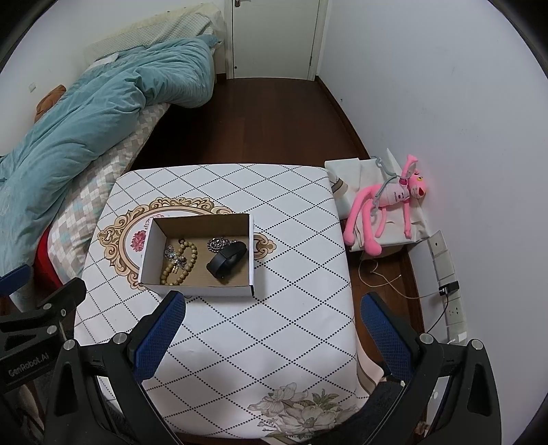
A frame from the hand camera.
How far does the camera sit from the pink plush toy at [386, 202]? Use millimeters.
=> 735 mm.
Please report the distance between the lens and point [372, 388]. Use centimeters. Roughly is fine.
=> That's 28 cm.
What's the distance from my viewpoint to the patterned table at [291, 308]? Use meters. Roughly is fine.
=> Depth: 0.34 m.
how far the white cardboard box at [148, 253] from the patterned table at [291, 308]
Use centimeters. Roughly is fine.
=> I'd say 26 cm.
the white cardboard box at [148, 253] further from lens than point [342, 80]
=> no
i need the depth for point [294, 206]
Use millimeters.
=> The depth is 438 mm.
